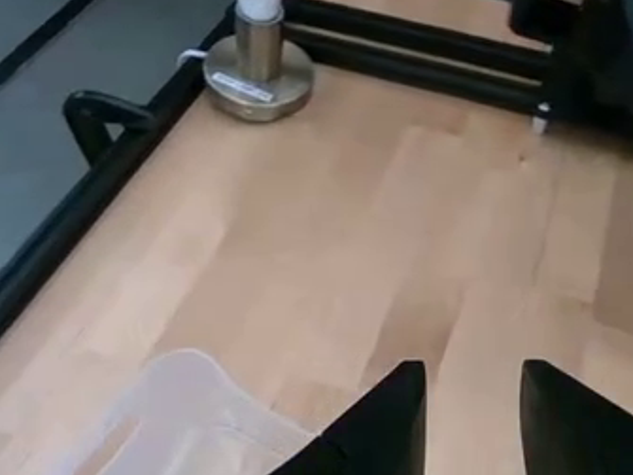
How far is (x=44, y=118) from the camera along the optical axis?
75.24 inches

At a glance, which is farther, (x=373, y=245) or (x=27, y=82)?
(x=27, y=82)

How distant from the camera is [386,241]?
474 millimetres

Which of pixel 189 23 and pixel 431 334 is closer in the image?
pixel 431 334

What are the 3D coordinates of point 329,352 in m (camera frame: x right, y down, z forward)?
(0.010, 0.079, 0.417)

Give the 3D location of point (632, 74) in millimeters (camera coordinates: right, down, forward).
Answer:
(156, -81, 287)

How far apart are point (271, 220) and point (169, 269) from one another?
0.085 meters

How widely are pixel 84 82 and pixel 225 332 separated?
5.827 ft

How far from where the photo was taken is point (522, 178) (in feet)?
1.656

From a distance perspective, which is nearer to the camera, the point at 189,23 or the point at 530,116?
the point at 530,116

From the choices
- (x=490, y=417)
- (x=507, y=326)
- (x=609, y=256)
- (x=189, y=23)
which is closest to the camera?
(x=490, y=417)

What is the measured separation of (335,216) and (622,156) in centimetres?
26.2

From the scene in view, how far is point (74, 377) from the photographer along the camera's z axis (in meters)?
0.421

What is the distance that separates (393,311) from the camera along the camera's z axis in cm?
43.3

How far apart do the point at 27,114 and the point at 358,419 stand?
6.740 ft

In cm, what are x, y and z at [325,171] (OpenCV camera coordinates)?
(1.0, -5.5, 52.4)

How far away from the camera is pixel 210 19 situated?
2.183 m

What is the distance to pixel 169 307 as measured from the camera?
450mm

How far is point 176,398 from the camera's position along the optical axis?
40.6cm

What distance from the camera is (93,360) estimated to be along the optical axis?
16.86 inches

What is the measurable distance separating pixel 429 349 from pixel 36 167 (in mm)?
1622

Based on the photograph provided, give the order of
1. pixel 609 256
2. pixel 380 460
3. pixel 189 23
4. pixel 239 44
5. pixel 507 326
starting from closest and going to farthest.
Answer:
pixel 380 460 → pixel 507 326 → pixel 609 256 → pixel 239 44 → pixel 189 23

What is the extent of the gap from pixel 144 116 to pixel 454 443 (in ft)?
1.189
